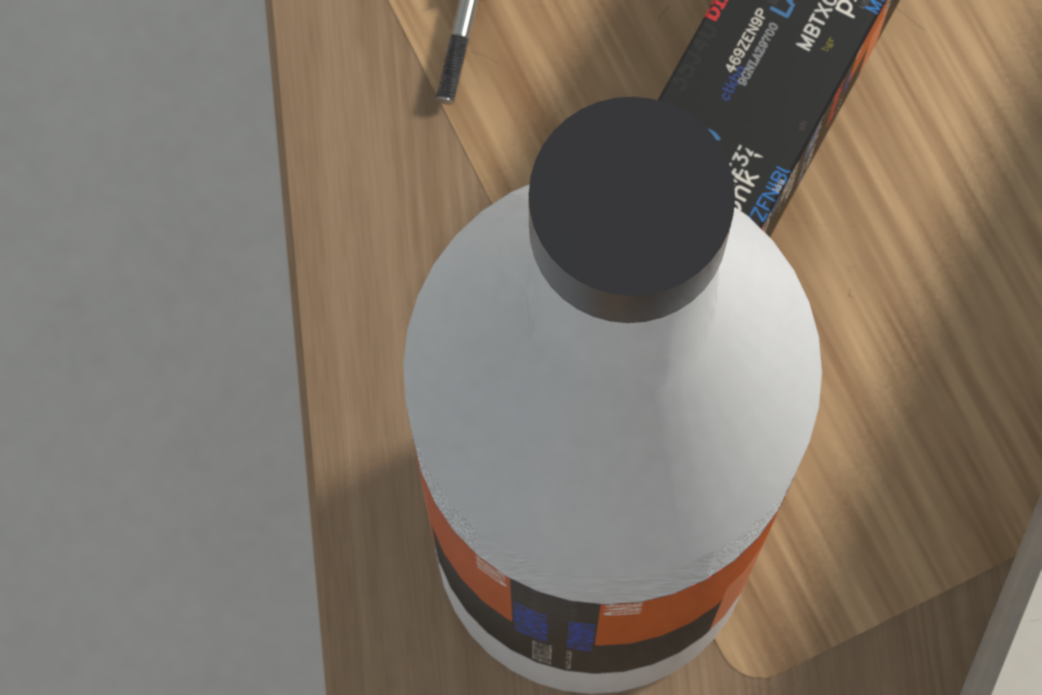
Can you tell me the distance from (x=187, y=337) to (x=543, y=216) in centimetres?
120.3

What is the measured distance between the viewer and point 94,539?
5.266ft

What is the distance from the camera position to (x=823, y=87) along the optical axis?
71.1 cm

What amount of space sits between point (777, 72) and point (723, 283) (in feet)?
0.693

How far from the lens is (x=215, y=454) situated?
1.615m

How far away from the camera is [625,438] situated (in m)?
0.510

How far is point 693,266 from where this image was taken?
43.9cm

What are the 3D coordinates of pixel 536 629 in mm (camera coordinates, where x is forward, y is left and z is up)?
(634, -3, -59)

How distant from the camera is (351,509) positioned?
737 millimetres

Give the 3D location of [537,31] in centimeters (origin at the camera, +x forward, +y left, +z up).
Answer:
(76.4, -0.4, 7.9)

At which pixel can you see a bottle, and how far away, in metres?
(609, 401), 0.502 metres

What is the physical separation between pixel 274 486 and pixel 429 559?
2.900 feet

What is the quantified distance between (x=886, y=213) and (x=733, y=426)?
24.1 cm

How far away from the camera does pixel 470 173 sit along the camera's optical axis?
2.480 feet

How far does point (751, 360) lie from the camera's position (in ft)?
1.706

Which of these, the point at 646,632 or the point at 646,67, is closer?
the point at 646,632

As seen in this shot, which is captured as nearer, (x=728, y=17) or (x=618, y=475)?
(x=618, y=475)

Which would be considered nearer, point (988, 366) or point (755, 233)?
point (755, 233)
